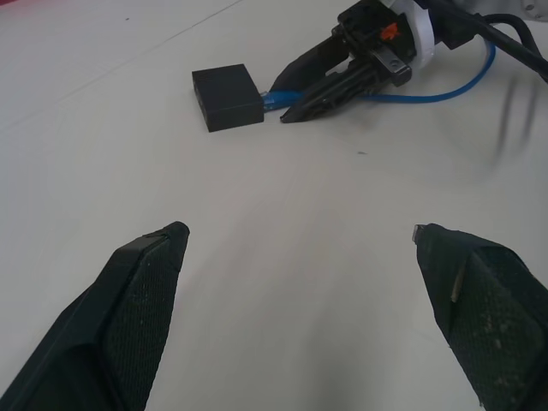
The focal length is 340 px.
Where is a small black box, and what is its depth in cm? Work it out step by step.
Pixel: (231, 103)
Edge pixels: (198, 102), (257, 90)
Size in the image = √((257 − 198)² + (102 − 90)²) = 60 px
Physical size ≈ 4.5 cm
Distance from the camera = focal length × physical size ÷ size in the image = 340 × 4.5 ÷ 60 = 25.5 cm
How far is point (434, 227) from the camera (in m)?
0.094
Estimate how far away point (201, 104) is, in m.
0.253
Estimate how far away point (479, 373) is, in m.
0.071
